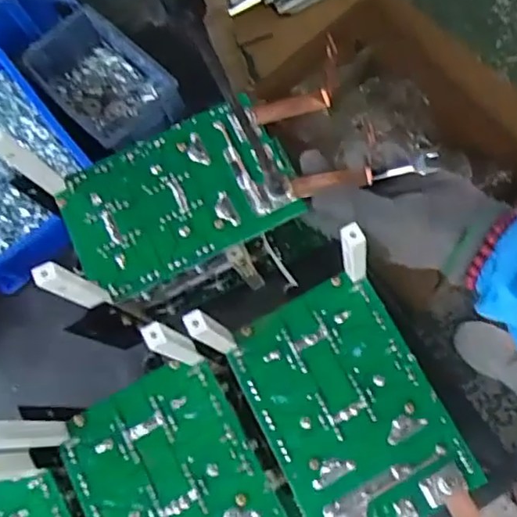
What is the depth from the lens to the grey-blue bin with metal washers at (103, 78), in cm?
59.9
